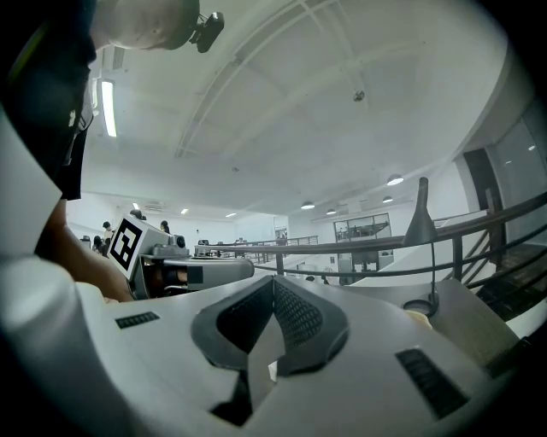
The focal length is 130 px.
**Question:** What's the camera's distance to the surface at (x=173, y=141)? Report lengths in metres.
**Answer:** Around 2.451 metres.

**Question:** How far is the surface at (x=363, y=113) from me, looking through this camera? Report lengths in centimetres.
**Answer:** Roughly 220.1 centimetres from the viewpoint.

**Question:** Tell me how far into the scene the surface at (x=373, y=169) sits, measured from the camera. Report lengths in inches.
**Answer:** Maybe 171.5 inches.

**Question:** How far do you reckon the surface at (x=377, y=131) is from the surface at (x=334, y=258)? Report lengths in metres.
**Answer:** They're about 7.534 metres apart.

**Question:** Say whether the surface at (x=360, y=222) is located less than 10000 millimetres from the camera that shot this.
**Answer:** yep

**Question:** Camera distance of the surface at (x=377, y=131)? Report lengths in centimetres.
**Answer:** Around 263.1 centimetres.

